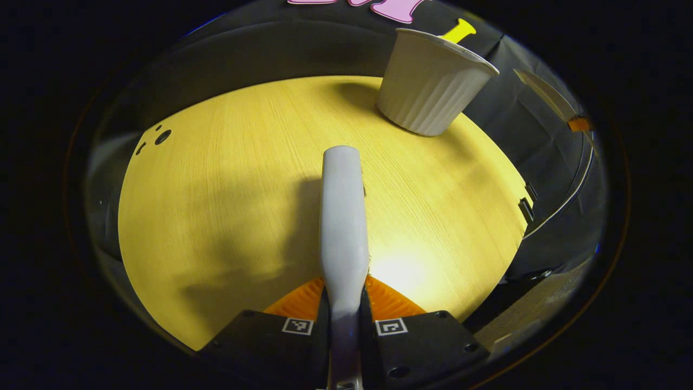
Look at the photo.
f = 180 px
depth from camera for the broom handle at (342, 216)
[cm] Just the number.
10.9
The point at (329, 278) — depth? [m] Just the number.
0.093
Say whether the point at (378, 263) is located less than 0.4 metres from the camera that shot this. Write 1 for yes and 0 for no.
1
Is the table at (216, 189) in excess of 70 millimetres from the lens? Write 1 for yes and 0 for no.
1
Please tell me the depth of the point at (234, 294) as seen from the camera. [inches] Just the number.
4.9
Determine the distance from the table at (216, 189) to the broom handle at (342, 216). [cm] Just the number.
17.4
